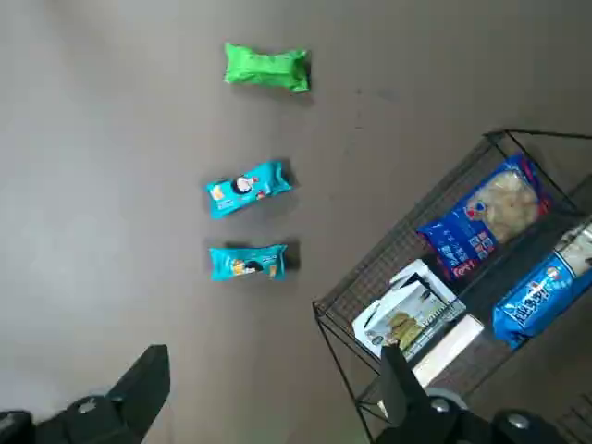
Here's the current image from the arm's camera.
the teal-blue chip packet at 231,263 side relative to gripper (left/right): Left.
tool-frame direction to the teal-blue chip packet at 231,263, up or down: Down.
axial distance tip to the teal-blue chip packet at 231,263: 39.5cm.
